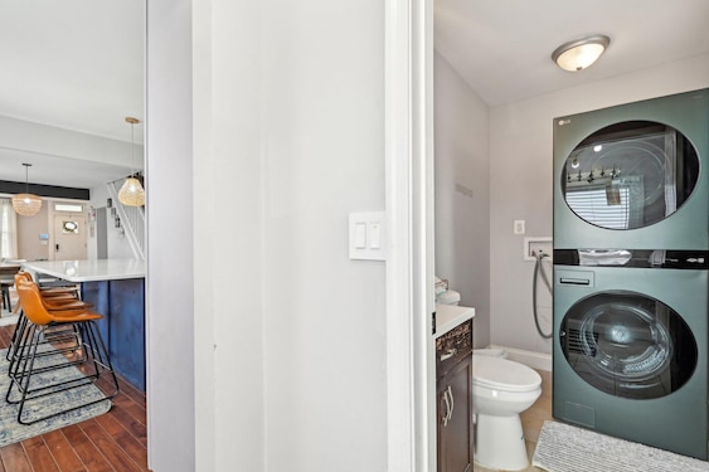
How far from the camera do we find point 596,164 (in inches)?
75.1

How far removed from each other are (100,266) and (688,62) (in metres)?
5.11

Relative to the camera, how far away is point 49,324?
2247 millimetres

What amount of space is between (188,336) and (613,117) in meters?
2.40

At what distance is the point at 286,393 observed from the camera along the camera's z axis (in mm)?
1071

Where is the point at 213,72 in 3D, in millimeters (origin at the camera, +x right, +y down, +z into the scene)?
(-423, -489, 1028)

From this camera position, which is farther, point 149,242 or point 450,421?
point 149,242

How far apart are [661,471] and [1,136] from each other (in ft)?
21.3

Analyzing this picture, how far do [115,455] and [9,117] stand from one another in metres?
4.41

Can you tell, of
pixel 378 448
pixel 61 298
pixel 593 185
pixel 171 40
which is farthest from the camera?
pixel 61 298

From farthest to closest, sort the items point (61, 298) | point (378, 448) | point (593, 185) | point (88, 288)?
point (88, 288) > point (61, 298) > point (593, 185) > point (378, 448)

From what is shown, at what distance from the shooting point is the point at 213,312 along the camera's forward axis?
100 centimetres

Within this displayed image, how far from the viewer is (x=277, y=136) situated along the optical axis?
1108mm

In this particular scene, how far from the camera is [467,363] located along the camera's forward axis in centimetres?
135

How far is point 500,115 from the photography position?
3.11 m

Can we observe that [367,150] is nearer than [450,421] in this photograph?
Yes

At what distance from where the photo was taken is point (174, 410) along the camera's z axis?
141 centimetres

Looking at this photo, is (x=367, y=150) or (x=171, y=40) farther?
(x=171, y=40)

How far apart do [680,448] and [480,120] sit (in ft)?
8.33

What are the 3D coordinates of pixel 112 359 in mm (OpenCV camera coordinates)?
(-2100, 1077, 2902)

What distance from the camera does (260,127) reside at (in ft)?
3.73

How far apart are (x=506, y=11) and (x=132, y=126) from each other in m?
4.59

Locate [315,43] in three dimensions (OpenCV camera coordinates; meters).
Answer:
(-0.12, -0.57, 1.02)
